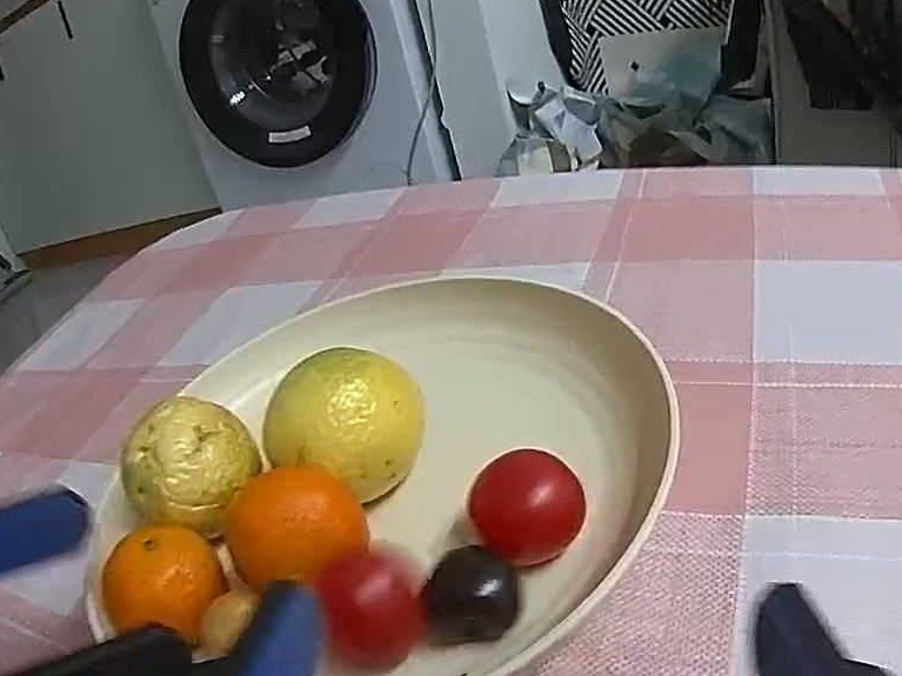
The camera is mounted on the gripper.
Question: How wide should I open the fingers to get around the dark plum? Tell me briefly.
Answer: It measures about 0.026 metres.

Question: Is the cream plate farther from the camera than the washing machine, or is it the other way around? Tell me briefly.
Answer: The washing machine is more distant.

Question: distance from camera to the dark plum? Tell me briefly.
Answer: It's 0.179 metres away.

